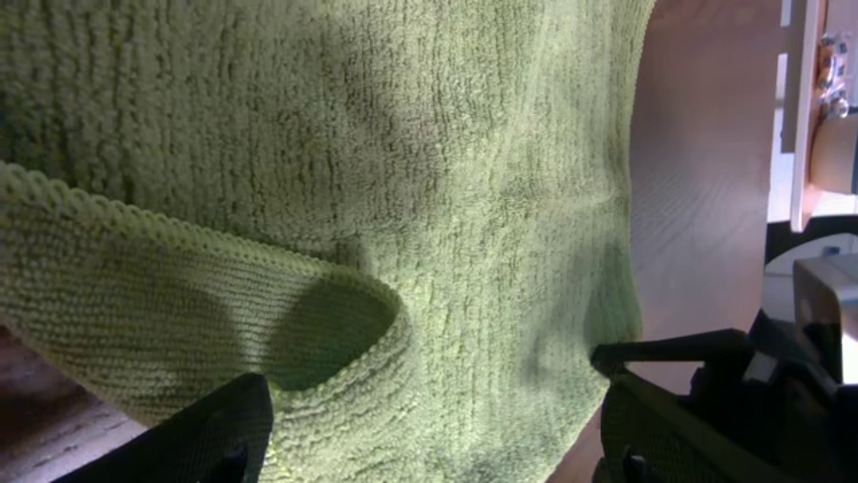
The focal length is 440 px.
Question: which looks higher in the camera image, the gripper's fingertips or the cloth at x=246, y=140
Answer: The cloth at x=246, y=140 is higher in the camera image.

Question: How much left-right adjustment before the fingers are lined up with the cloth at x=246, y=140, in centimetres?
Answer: About 4.7 cm left, I think.

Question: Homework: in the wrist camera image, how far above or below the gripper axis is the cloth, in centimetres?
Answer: Around 4.7 cm up, I think.

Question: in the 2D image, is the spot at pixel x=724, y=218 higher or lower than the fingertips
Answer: In the 2D image, the spot at pixel x=724, y=218 appears higher than the fingertips.

